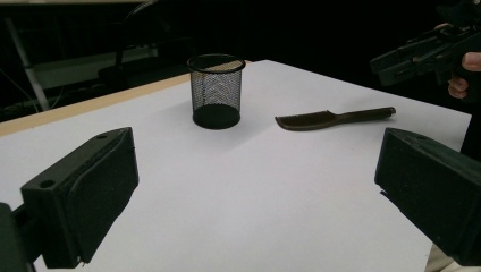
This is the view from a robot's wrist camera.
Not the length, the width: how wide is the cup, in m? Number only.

0.073

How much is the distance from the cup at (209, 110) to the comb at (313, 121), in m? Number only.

0.179

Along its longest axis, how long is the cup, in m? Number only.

0.126

